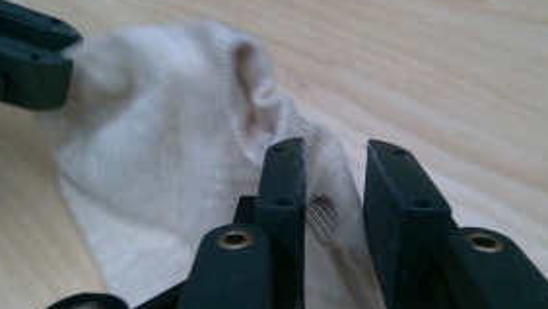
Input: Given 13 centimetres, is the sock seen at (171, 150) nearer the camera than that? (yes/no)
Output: No.
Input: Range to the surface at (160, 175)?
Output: 17.8 centimetres.
